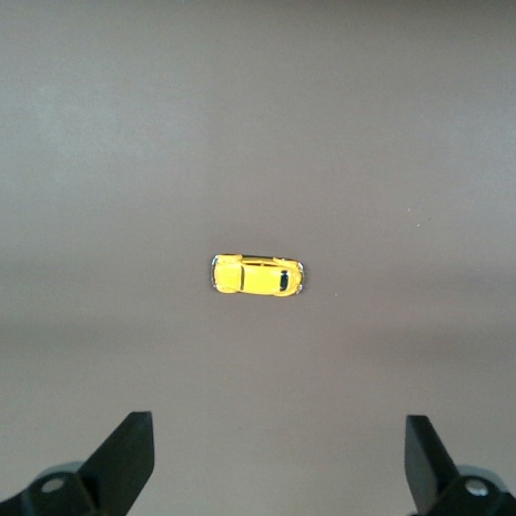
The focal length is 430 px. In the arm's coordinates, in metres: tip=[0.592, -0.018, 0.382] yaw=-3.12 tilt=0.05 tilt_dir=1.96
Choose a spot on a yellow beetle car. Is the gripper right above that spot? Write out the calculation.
Yellow beetle car: at (256, 276)
Where the gripper would land: (293, 268)
Gap right in the picture: about -0.043 m
Gap up in the picture: about -0.007 m
Picture right, in the arm's axes = (cos(yaw), sin(yaw)) = (cos(-3.12), sin(-3.12)) = (-1.000, -0.022)
Picture up, in the arm's axes = (-sin(yaw), cos(yaw)) = (0.022, -1.000)
Move = gap right * picture right + gap up * picture up = -0.043 * (-1.000, -0.022) + (-0.007) * (0.022, -1.000) = (0.043, 0.008) m
Goal = tip + move = (0.592, -0.018) + (0.043, 0.008) = (0.635, -0.010) m
Length of the move = sqrt(0.043^2 + 0.008^2) = 0.044 m
Lined up (within 0.02 m)? 0.044 >= 0.02, so no
